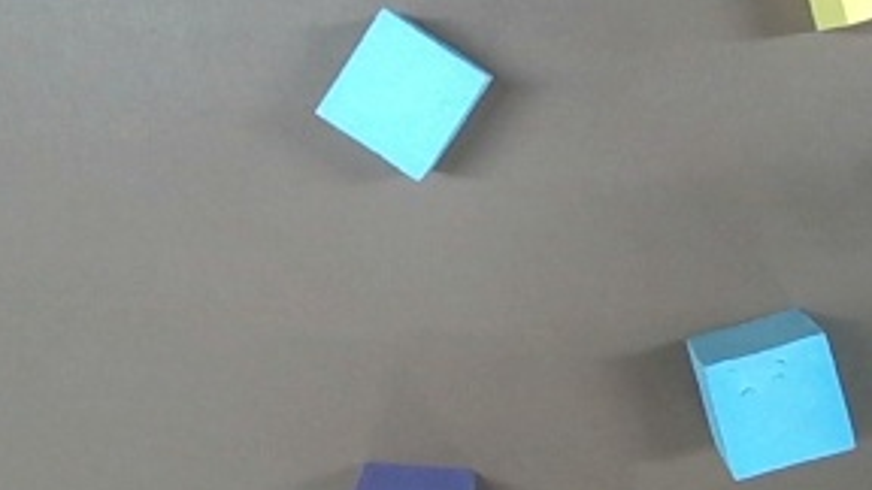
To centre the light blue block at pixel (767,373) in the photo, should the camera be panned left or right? Right
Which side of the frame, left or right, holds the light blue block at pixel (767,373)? Right
